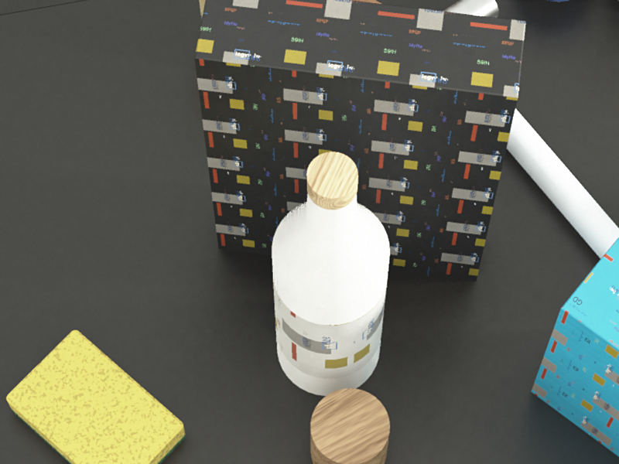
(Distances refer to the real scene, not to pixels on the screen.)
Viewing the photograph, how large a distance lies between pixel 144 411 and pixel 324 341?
15.8 cm

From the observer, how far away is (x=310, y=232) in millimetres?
1103

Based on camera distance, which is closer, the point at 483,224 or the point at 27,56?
the point at 483,224

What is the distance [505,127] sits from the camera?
110.9cm

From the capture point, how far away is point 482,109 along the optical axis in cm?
109.0

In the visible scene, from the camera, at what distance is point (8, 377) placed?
131.6 centimetres

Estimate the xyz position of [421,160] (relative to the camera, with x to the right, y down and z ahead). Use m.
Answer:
(0.073, -0.047, 1.167)

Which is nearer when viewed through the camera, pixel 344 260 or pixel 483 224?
pixel 344 260

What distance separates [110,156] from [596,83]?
38.6cm

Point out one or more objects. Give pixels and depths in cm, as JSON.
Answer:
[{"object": "cylinder", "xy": [349, 429], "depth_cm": 123.9}, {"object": "sponge", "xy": [94, 408], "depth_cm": 127.7}]

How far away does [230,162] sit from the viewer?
47.69 inches

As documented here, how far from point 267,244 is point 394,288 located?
3.97 inches

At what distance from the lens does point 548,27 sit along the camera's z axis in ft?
4.697

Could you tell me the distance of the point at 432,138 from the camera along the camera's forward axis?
3.725 feet

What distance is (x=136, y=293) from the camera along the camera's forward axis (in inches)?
52.85

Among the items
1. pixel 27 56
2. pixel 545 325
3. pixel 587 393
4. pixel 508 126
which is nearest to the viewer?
pixel 508 126

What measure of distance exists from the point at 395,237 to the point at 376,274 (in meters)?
0.151

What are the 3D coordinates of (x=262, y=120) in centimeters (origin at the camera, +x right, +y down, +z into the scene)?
(-3.0, -7.2, 114.6)
